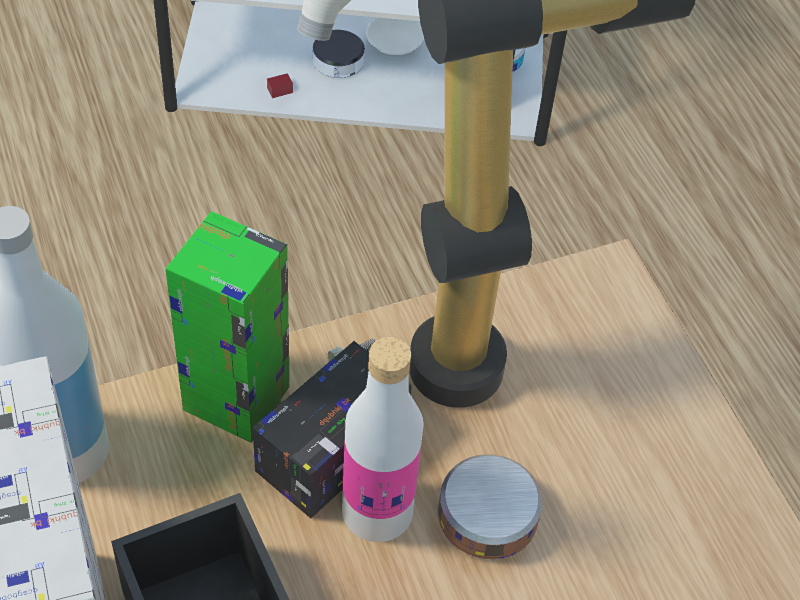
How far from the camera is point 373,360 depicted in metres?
1.05

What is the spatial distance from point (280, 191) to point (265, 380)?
3.432 ft

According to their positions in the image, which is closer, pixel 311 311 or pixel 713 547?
pixel 713 547

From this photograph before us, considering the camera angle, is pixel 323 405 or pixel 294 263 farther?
pixel 294 263

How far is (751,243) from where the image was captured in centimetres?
223.7

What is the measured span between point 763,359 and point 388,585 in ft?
3.50

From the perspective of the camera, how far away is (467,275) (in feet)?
3.80

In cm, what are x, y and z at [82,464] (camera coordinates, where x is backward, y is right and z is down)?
(-121.9, -26.4, 13.7)

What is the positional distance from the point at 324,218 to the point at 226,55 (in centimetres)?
37.6

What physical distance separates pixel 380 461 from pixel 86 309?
42.55 inches

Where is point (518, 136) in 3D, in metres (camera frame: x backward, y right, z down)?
(-2.336, 0.189, -0.261)

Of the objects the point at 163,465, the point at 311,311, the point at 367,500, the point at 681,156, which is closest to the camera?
the point at 367,500

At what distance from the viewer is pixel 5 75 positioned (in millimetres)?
2369

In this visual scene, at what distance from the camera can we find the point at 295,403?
3.971 ft

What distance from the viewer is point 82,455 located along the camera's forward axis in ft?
3.97

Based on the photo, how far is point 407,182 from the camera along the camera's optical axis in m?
2.27

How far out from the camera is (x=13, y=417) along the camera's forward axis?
940mm

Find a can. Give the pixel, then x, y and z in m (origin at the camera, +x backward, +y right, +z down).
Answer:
(489,506), at (-1.204, 0.074, 0.170)
